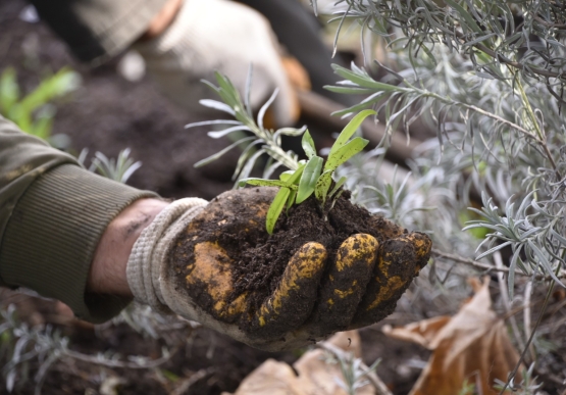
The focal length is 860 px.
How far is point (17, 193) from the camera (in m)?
0.684
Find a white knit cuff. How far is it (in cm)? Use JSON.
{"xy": [158, 250], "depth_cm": 59.6}
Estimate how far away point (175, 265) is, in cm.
57.9
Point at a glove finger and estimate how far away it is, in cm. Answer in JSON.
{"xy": [346, 284], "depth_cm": 51.8}
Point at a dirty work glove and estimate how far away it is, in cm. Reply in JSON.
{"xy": [304, 284], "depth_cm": 51.5}
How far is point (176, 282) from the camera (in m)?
0.580
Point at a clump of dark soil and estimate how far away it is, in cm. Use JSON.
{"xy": [295, 236], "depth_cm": 54.9}
